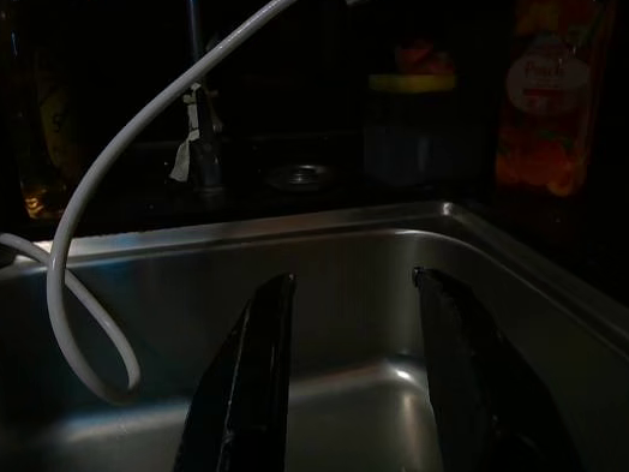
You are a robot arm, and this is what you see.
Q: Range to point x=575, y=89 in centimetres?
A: 45.9 cm
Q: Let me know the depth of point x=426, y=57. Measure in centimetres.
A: 50.4 cm
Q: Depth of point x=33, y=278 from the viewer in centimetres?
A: 45.3 cm
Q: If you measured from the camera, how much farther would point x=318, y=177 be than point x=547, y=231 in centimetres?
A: 12.3 cm
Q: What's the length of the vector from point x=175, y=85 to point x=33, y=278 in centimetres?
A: 23.5 cm
